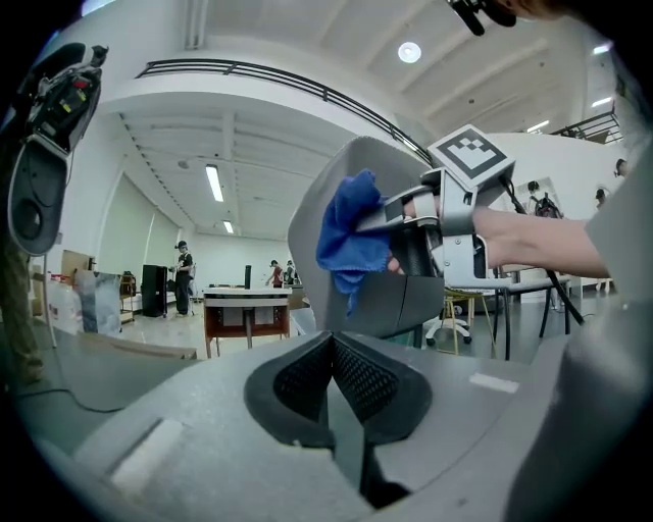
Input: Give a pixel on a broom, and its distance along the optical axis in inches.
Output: I can't see the broom here.
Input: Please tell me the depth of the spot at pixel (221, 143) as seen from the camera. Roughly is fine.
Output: 70 inches
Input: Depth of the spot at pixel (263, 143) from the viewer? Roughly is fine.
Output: 78 inches
